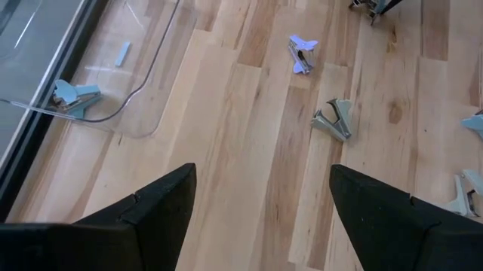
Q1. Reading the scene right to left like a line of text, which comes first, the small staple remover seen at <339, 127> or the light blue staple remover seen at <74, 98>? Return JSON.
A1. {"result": "the small staple remover"}

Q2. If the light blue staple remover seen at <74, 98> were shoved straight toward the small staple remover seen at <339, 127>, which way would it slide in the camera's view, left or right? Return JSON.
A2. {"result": "right"}

